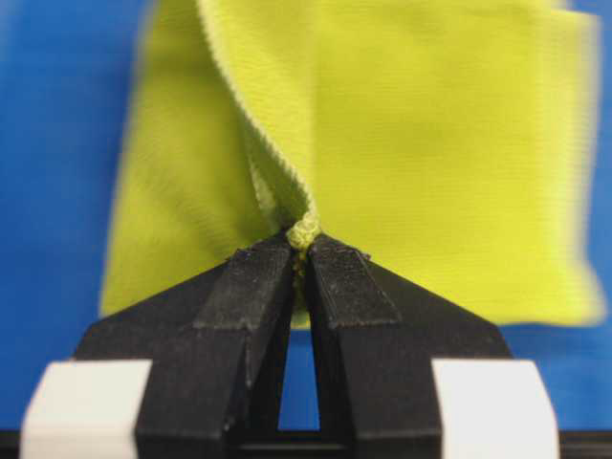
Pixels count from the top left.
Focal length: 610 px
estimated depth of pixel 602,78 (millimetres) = 228
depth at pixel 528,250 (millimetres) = 205
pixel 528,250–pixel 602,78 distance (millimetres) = 77
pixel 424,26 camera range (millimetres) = 216
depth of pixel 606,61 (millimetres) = 230
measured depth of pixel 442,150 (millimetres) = 209
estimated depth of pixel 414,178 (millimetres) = 206
